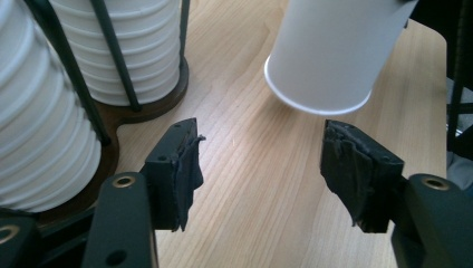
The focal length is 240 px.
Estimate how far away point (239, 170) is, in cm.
20.8
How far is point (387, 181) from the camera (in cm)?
7.2
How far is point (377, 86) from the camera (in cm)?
30.2
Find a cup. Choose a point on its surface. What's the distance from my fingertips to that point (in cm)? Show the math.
Where the fingertips would meet: at (258, 138), depth ~ 11.2 cm
Cup: at (337, 36), depth ~ 15.3 cm
Forward = object depth - fingertip depth = 15.3 - 11.2 = 4.1 cm
Right of the fingertips ~ 5.4 cm
Down from the fingertips ~ -6.4 cm
Total distance = sqrt(forward**2 + right**2 + down**2) = sqrt(4.1**2 + 5.4**2 + (-6.4)**2) = 9.3 cm
